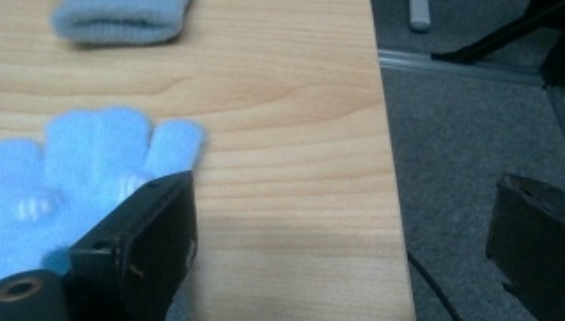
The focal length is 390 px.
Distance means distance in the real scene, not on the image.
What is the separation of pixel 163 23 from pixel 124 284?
151 mm

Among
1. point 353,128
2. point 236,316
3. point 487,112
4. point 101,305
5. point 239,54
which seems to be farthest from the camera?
point 487,112

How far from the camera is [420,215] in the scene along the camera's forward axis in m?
0.85

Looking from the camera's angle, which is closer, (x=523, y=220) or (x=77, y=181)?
(x=523, y=220)

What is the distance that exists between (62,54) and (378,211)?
0.16 m

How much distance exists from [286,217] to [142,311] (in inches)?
2.71

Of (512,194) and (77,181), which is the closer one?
(512,194)

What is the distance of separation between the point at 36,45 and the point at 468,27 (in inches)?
57.62

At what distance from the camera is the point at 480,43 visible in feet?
3.73

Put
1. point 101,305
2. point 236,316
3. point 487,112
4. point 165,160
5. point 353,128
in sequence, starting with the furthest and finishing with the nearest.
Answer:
point 487,112, point 353,128, point 165,160, point 236,316, point 101,305

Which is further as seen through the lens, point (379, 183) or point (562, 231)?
point (379, 183)

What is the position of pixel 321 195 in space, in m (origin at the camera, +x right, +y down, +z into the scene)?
(0.014, 0.013, 0.139)

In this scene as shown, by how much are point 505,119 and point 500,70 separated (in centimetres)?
22.2

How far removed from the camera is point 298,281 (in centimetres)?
11.8

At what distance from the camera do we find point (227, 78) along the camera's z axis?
18.1cm

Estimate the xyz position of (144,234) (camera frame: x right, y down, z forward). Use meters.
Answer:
(-0.025, 0.014, 0.072)

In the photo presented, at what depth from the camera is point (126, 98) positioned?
171mm

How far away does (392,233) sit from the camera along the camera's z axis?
129 mm

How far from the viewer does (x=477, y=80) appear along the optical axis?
1.17m

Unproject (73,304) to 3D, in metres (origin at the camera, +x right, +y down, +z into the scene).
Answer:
(-0.034, 0.023, 0.063)

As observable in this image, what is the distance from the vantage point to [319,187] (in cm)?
14.2

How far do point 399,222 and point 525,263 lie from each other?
57mm

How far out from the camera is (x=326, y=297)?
11.5 cm
